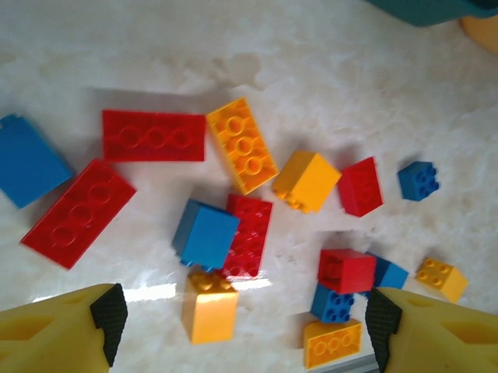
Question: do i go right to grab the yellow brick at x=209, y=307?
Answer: no

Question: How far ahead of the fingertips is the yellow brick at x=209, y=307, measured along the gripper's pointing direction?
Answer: About 8.8 cm.

